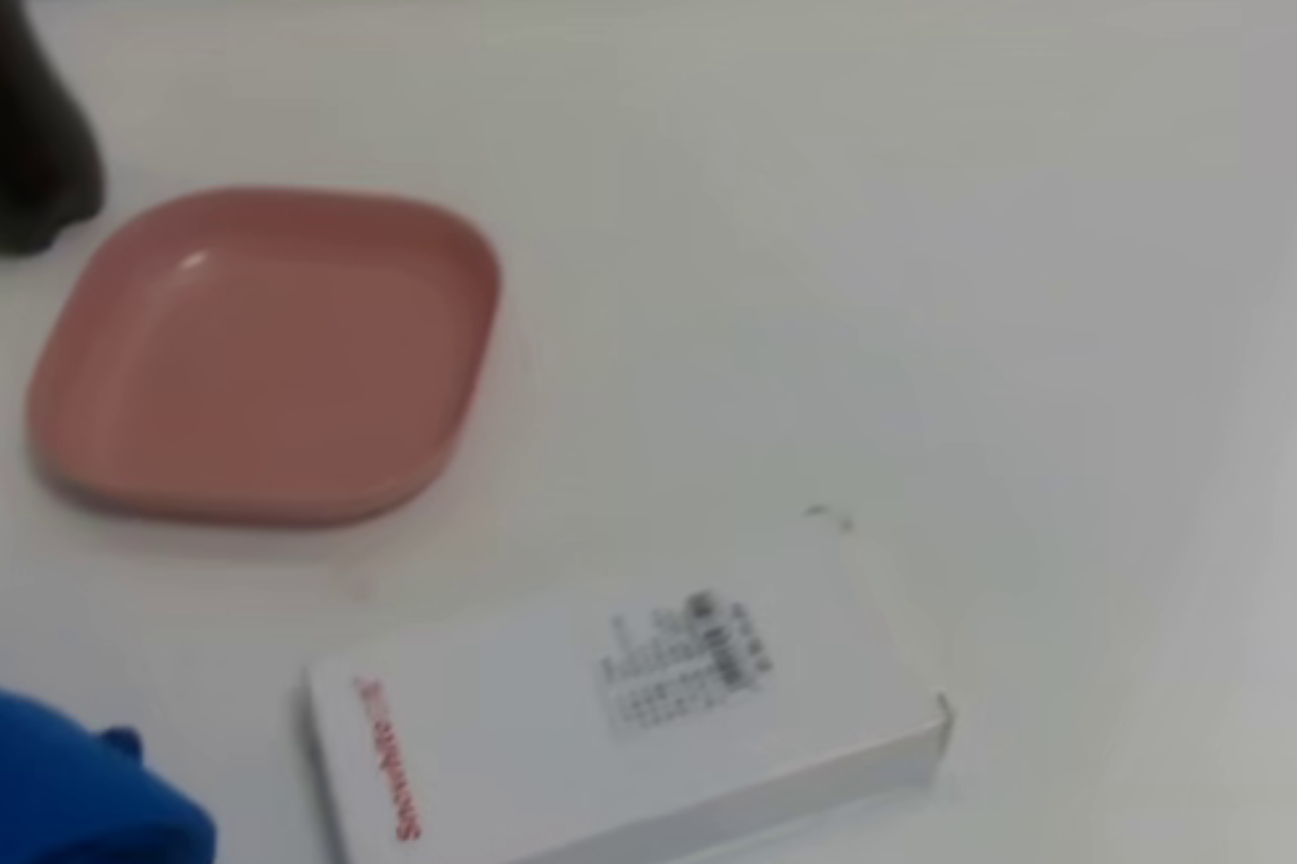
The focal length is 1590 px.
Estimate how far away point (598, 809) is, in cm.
38.4
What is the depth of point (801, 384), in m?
0.50
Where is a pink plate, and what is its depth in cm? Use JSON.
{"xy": [262, 358], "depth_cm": 50.2}
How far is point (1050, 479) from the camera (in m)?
0.48
